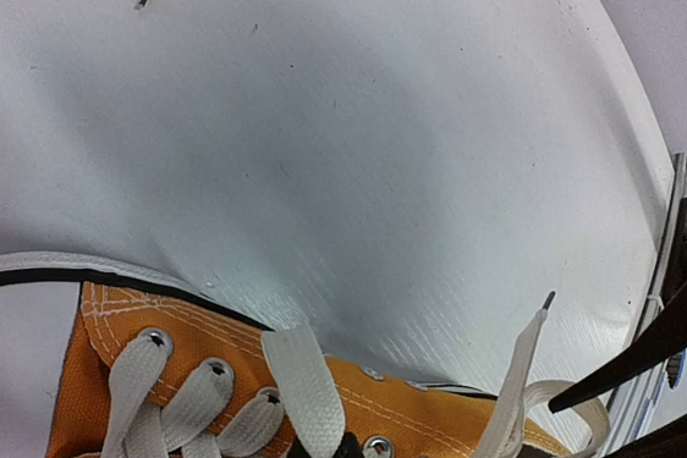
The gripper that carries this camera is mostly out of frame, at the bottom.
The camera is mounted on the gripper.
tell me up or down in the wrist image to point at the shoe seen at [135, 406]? Up.
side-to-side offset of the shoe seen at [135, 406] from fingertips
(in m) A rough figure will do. Left by 0.05 m.
